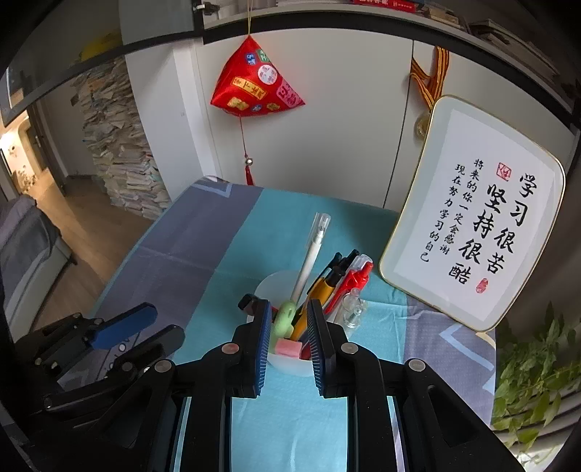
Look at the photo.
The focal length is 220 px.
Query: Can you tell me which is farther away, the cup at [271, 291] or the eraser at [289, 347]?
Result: The cup.
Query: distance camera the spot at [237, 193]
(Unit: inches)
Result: 15.6 inches.
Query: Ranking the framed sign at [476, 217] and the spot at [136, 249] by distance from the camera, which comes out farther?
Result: The spot at [136, 249].
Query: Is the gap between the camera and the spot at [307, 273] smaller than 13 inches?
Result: Yes.
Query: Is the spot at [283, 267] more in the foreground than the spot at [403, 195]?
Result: Yes.
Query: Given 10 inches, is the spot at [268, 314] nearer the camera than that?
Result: Yes.
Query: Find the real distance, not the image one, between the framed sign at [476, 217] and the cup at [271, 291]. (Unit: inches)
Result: 8.8 inches.
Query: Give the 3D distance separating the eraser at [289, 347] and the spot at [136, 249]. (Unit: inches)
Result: 12.6 inches.
